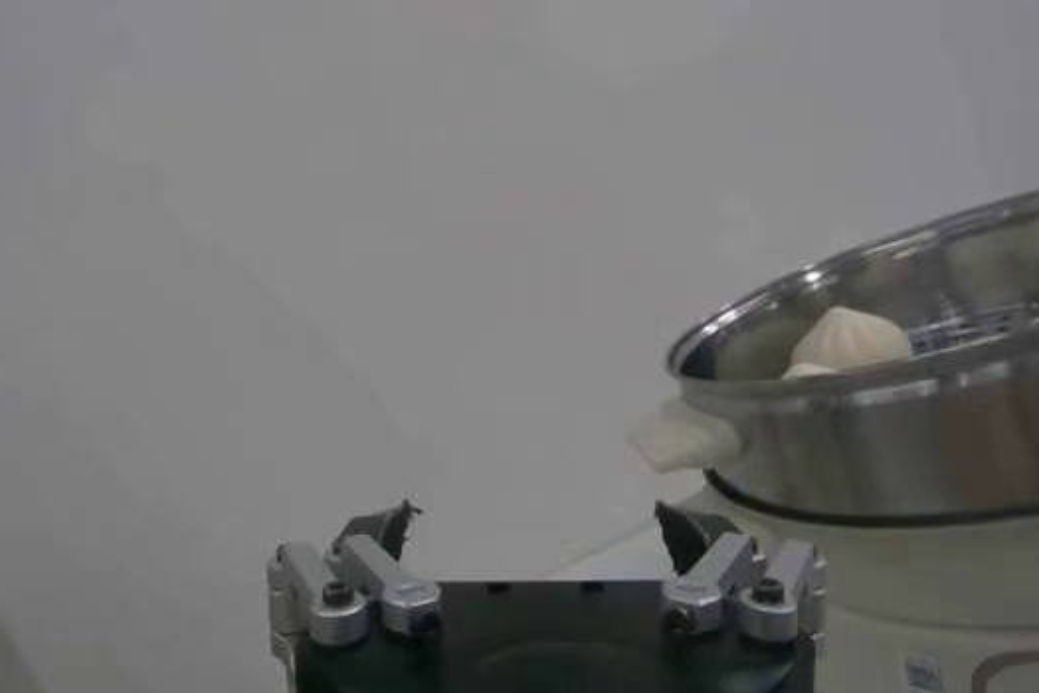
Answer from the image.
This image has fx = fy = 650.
Question: What's the actual width across the white handle at pixel x=683, y=438? I need it in cm. Return JSON.
Answer: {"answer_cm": 4.3}

